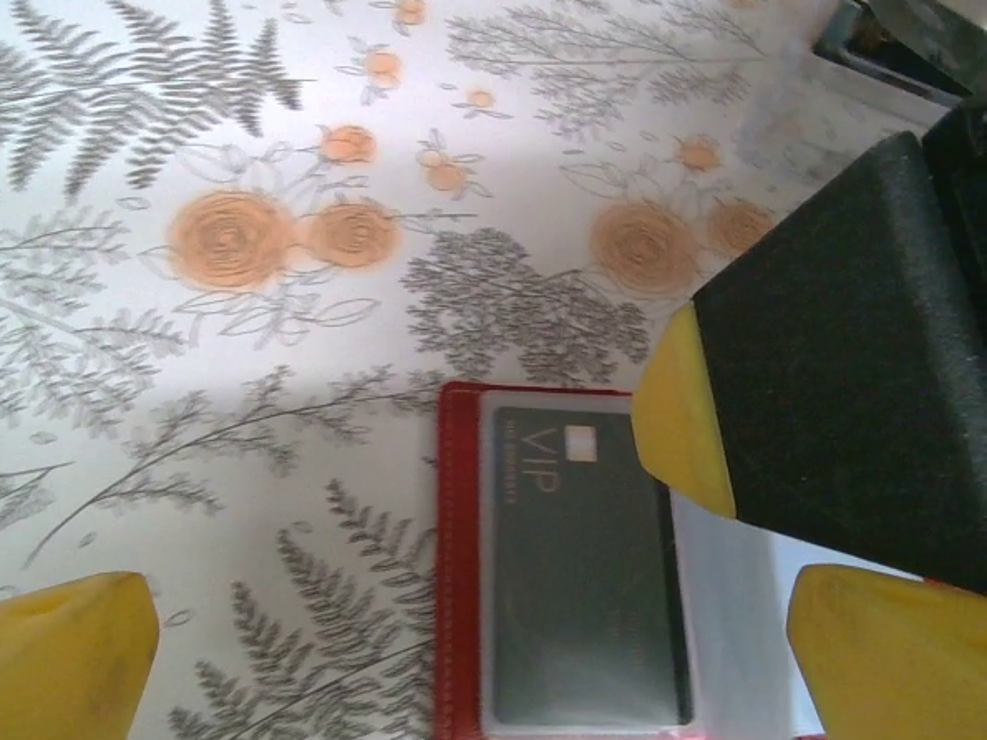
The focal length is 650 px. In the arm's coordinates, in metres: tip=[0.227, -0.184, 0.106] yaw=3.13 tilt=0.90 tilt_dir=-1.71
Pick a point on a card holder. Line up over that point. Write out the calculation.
Card holder: pixel (460, 594)
Where the gripper would land: (422, 628)
Offset right in the picture ≈ 0.010 m
Offset up in the picture ≈ 0.008 m
Picture right, in the arm's axes = (cos(yaw), sin(yaw)) = (cos(3.13), sin(3.13)) = (-1.000, 0.012)
Picture up, in the arm's axes = (-sin(yaw), cos(yaw)) = (-0.012, -1.000)
Move = offset right · picture right + offset up · picture up = 0.010 · (-1.000, 0.012) + 0.008 · (-0.012, -1.000) = (-0.010, -0.008) m
Target = tip + move = (0.227, -0.184) + (-0.010, -0.008) = (0.217, -0.192) m
Length of the move = √((-0.010)² + (-0.008)²) = 0.013 m
Lined up already (within 0.02 m)? 0.013 < 0.02, so yes
